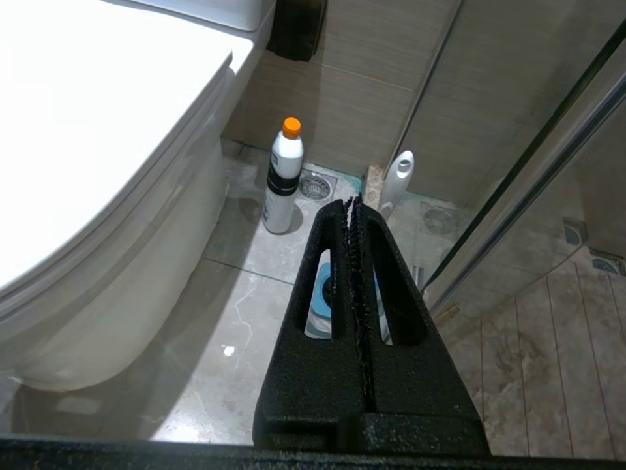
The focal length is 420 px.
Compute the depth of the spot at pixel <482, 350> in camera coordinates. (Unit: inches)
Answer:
About 33.4 inches
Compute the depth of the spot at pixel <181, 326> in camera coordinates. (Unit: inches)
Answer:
About 30.3 inches
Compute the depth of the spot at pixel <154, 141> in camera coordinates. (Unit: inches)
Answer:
About 16.3 inches
